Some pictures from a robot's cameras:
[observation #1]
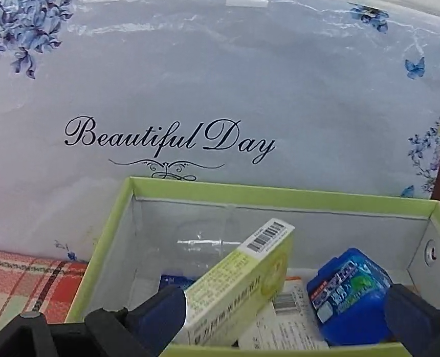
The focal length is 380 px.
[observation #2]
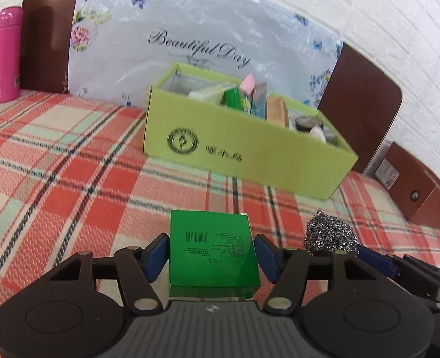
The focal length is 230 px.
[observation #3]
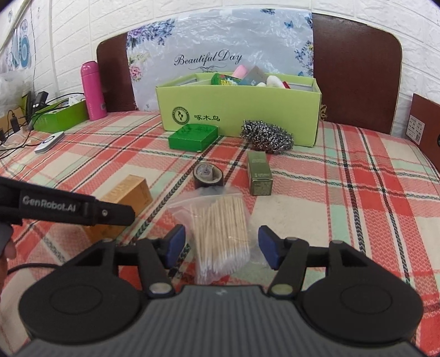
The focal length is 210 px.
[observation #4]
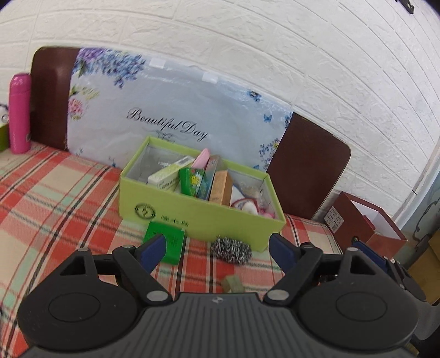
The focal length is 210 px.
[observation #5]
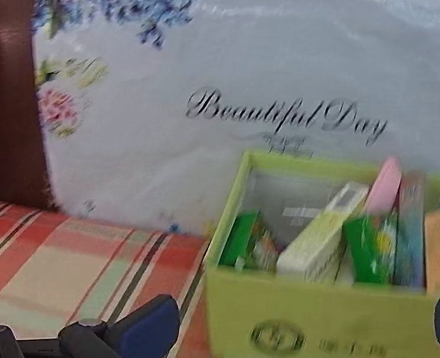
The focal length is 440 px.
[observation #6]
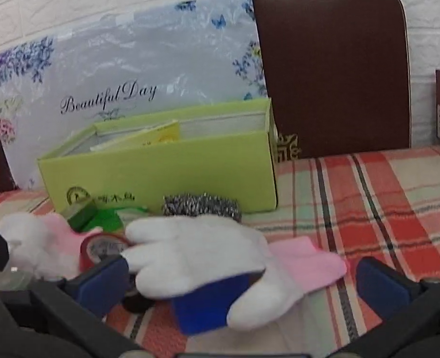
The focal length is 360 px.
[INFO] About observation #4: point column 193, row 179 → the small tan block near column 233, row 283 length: 0.181m.
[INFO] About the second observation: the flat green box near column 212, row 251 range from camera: 0.139m.
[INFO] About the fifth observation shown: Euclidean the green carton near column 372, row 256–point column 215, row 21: 0.220m.
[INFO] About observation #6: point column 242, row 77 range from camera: 0.478m.
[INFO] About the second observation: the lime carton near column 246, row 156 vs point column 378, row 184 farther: Point column 378, row 184.
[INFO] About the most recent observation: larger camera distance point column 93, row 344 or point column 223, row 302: Point column 223, row 302.
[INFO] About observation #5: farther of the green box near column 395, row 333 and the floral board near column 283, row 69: The floral board.
